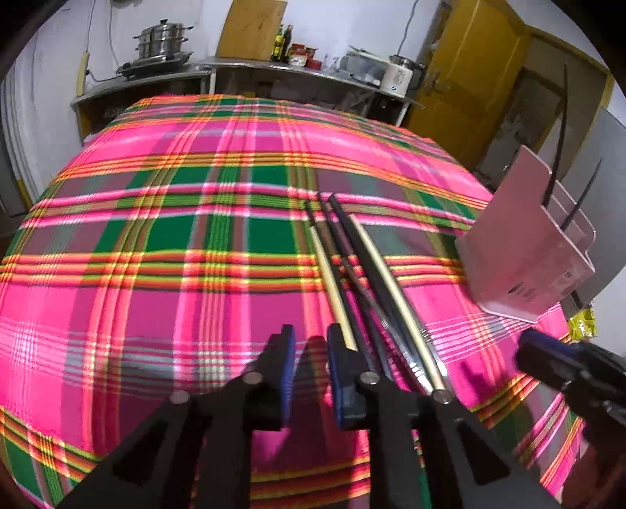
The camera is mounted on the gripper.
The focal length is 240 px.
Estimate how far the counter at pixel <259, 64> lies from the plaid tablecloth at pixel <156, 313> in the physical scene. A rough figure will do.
1.15 m.
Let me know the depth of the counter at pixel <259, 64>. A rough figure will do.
0.77 m.
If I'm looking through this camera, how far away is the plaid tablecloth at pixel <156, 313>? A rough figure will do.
0.12 m.
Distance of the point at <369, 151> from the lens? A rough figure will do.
0.31 m.
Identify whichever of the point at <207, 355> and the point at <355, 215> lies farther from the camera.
The point at <355, 215>.
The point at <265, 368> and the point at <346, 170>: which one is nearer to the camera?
The point at <265, 368>.
